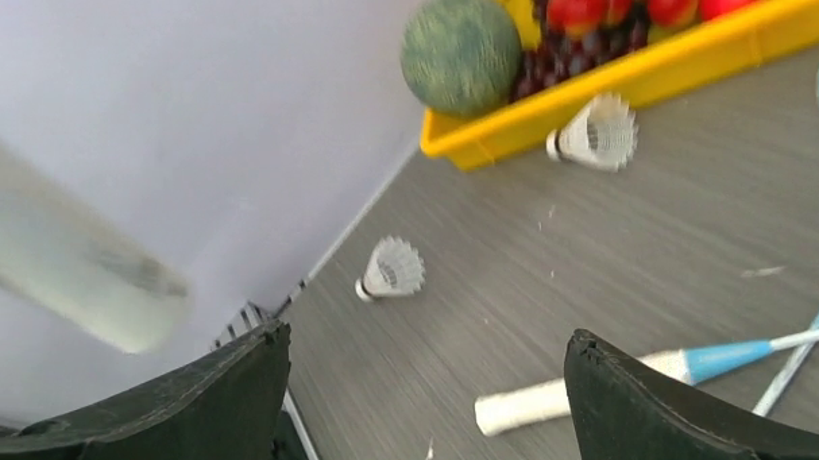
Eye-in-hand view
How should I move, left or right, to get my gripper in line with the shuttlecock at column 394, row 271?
left
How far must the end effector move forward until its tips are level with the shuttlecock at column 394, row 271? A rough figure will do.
11 inches
